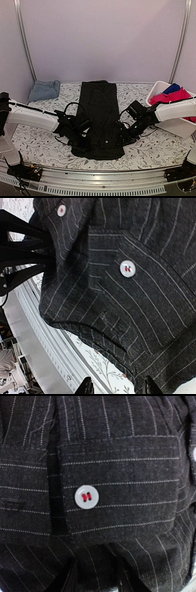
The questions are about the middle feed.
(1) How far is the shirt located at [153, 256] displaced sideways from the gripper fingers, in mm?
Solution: 21 millimetres to the right, approximately.
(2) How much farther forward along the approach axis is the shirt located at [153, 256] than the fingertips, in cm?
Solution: 3.1 centimetres from the fingertips.
